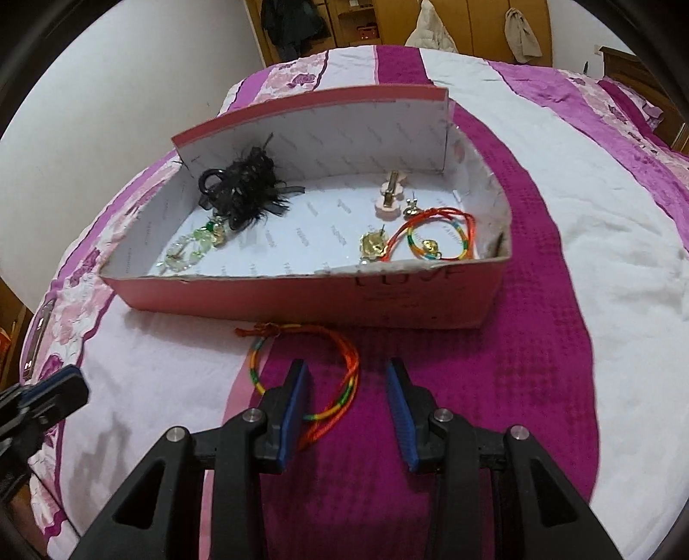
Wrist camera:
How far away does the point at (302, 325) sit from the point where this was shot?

13.3 cm.

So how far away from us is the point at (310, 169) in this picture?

22.9 cm.

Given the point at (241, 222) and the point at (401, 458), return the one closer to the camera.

The point at (401, 458).

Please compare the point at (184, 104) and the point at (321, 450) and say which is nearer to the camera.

The point at (321, 450).

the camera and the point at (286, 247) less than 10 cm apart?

No.

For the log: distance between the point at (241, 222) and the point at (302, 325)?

12.2 cm.

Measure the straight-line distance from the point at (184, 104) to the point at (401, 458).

235.8 cm.

